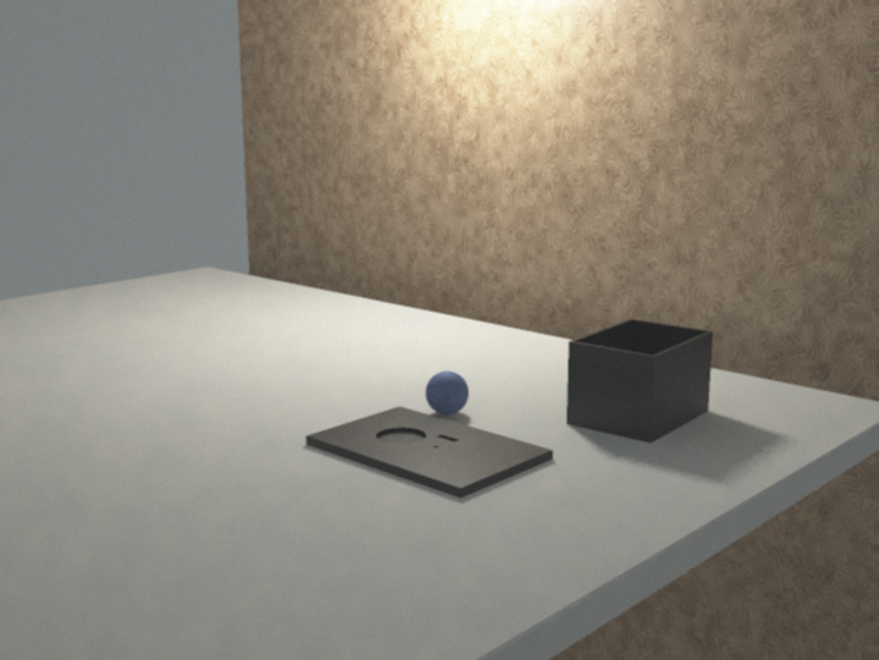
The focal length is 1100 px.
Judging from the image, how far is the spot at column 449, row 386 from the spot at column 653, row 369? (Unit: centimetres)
19.7

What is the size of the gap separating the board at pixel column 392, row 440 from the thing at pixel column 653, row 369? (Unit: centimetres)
8.5

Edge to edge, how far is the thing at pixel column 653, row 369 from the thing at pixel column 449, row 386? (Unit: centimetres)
9.7

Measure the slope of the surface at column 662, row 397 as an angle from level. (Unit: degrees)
90

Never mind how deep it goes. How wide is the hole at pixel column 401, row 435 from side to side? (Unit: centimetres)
4.6

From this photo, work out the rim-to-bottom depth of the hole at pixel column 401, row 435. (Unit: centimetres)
0.5

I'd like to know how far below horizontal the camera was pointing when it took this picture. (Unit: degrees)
14

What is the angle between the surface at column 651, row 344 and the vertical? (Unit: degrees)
0

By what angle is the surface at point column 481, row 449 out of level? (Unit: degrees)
0

